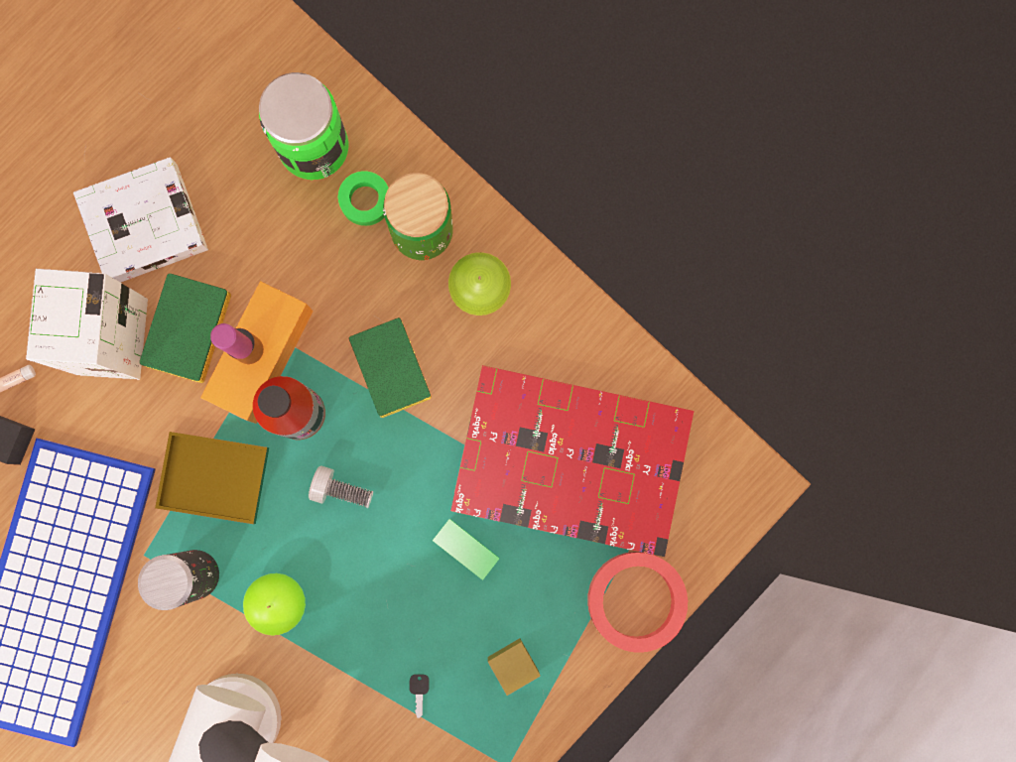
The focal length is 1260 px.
> is pixel column 635, row 733 behind the box @ column 141, row 220 depth-wise
Write 1 for yes and 0 for no.
1
> is pixel column 864, row 1 behind pixel column 495, row 404 depth-wise
Write 1 for yes and 0 for no.
1
> Range to the key @ column 419, row 691? Round it. Reply in plain English.
The estimated depth of the key @ column 419, row 691 from the camera is 1.3 m.
> From this vantage point, how far off is the sponge @ column 390, row 367? Round it. Reply in plain English.
From where the picture was taken, the sponge @ column 390, row 367 is about 1.3 m away.
> Is the separation between pixel column 287, row 249 and the camera under 2 m? Write 1 for yes and 0 for no.
1
